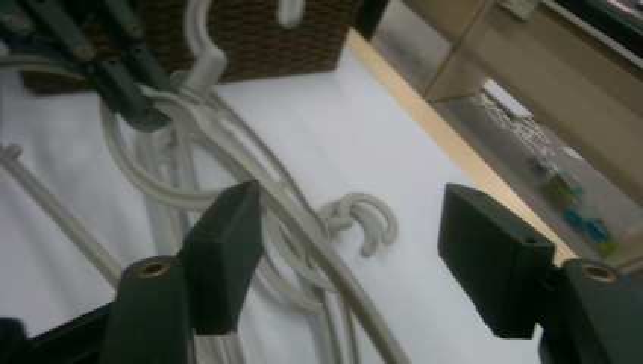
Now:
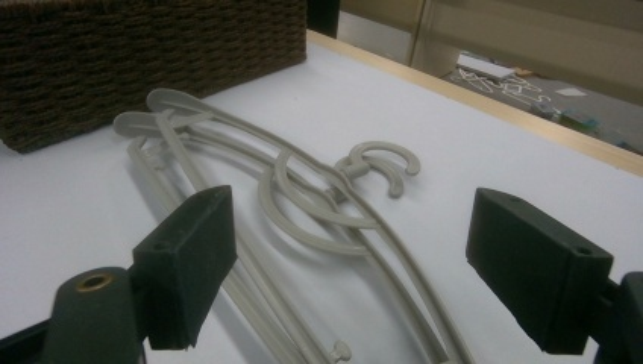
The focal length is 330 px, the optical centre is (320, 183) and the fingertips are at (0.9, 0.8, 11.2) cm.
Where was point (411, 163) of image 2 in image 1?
[391, 228]
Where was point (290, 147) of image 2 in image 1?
[288, 178]
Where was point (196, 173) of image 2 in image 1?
[194, 181]
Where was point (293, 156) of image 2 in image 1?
[289, 189]
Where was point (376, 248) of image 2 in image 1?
[331, 309]
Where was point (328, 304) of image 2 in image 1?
[274, 343]
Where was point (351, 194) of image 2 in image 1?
[327, 246]
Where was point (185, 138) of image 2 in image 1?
[202, 136]
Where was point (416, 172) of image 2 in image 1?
[392, 240]
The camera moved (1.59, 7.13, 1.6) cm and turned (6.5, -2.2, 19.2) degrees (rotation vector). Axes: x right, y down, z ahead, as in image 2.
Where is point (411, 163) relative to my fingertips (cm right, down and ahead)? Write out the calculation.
Same point in image 1: (391, 228)
Lens distortion: small
Without the rotation = (391, 228) rotated by (-6.5, 2.2, -19.2) degrees = (423, 238)
Shift in y = 238 − 163 = 75 px
Pixels from centre = 238 − 183 = 55 px
Depth = (focal length × move down − pixels from centre × move ahead) / shift = (330 × 7.13 − 55 × 1.6) / 75 = (2352.9 − 88) / 75 = 2264.9 / 75 = 30.2 cm
Right of the camera = (x − centre x) × depth / focal length = (411 − 320) × 30.2 / 330 = 8.3 cm
Down from the camera = (y − centre y) × depth / focal length = (163 − 183) × 30.2 / 330 = -1.8 cm
From the fingertips = (right, down, depth) − fingertips = (8.3, -1.8, 30.2) − (0.9, 0.8, 11.2) = (7.4, -2.6, 19.0) cm
Would closing now pinch that exact spot? no
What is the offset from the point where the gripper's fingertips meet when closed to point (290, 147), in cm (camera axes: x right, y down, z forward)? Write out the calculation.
Same point in image 1: (288, 178)
Lens distortion: small
Without the rotation = (288, 178) rotated by (-6.5, 2.2, -19.2) degrees = (307, 224)
Shift in y = 224 − 147 = 77 px
Pixels from centre = 224 − 183 = 41 px
Depth = (focal length × move down − pixels from centre × move ahead) / shift = (330 × 7.13 − 41 × 1.6) / 77 = (2352.9 − 65.6) / 77 = 2287.3 / 77 = 29.7 cm
Right of the camera = (x − centre x) × depth / focal length = (290 − 320) × 29.7 / 330 = -2.7 cm
Down from the camera = (y − centre y) × depth / focal length = (147 − 183) × 29.7 / 330 = -3.2 cm
From the fingertips = (right, down, depth) − fingertips = (-2.7, -3.2, 29.7) − (0.9, 0.8, 11.2) = (-3.6, -4.0, 18.5) cm
Would closing now pinch that exact spot? no
